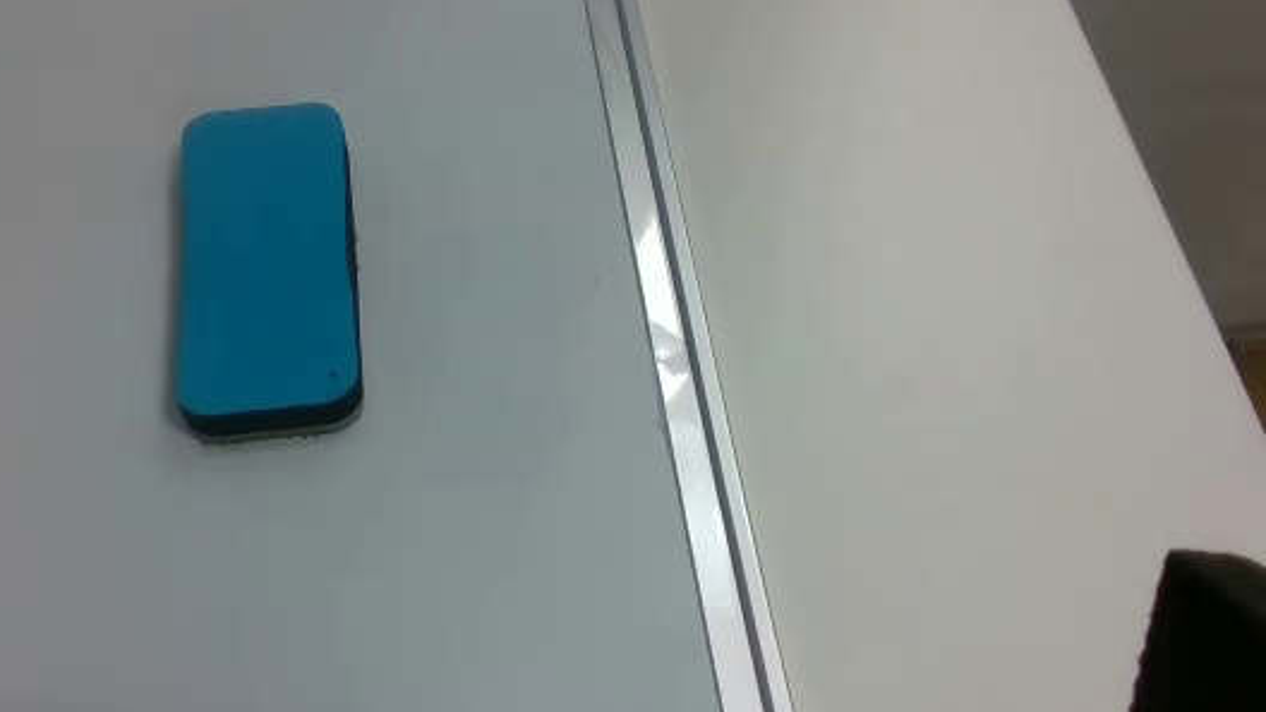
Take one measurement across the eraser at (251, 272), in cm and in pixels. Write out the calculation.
Actual size ≈ 5.2 cm
Edges: (176, 276), (355, 267)
Size in the image = √((355 − 176)² + (276 − 267)²) = 179 px
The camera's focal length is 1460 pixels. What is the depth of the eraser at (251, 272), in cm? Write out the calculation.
Distance = focal length × actual size ÷ size in the image = 1460 × 5.2 ÷ 179 = 42.4 cm
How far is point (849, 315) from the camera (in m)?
0.436
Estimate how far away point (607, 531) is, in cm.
39.3
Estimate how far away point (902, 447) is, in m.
0.408
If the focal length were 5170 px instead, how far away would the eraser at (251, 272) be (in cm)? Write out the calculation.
Distance = focal length × actual size ÷ size in the image = 5170 × 5.2 ÷ 179 = 150.2 cm
